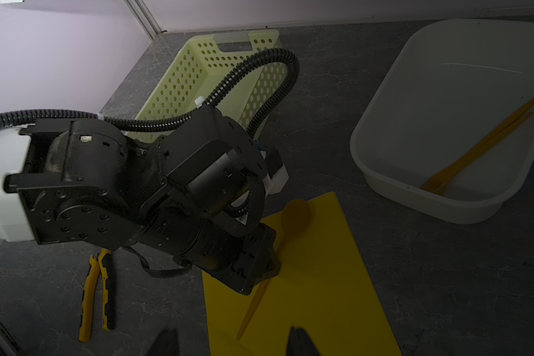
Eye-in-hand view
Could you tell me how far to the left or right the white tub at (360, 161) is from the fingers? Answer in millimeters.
Right 155 mm

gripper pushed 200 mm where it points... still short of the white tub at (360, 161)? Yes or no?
Yes

